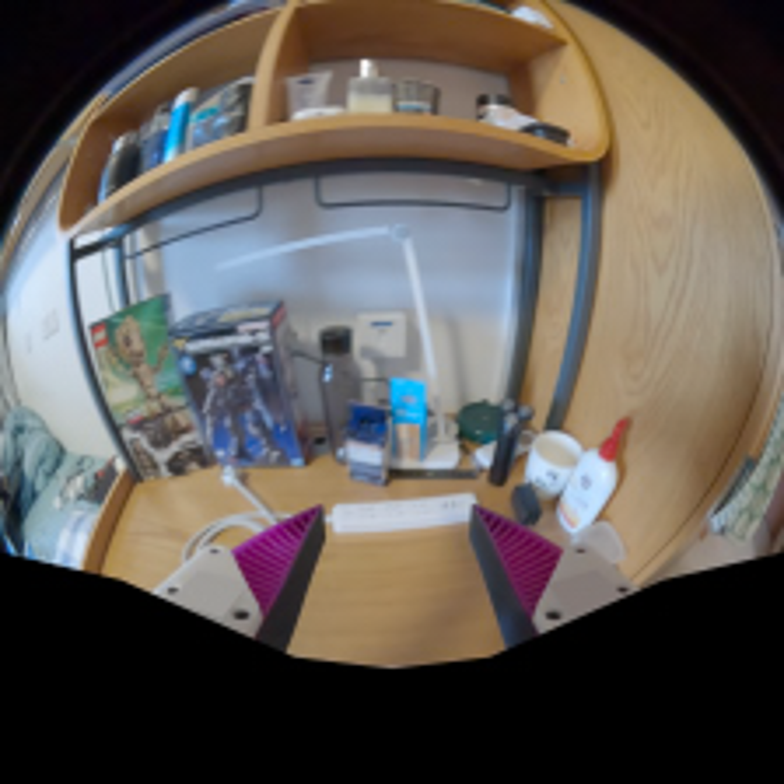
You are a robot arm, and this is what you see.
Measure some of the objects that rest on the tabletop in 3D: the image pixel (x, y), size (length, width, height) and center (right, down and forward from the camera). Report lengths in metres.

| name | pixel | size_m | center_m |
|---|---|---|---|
| white glue bottle | [593, 481] | [0.070, 0.060, 0.157] | [0.296, 0.158, 0.370] |
| white power strip | [411, 512] | [0.218, 0.043, 0.028] | [0.021, 0.193, 0.448] |

